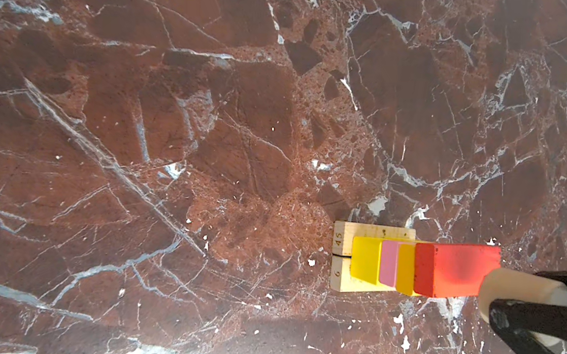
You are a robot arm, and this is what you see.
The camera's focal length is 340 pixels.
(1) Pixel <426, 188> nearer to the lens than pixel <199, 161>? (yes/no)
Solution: No
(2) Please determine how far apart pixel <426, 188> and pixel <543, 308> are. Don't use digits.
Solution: Eighteen centimetres
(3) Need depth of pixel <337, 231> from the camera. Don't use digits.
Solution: Twenty-seven centimetres
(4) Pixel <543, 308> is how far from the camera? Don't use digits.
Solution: Fifteen centimetres
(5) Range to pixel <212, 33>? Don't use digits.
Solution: Twenty-four centimetres
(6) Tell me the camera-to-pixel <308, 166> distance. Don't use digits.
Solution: Twenty-seven centimetres
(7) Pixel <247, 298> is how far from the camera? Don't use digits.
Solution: Twenty-four centimetres
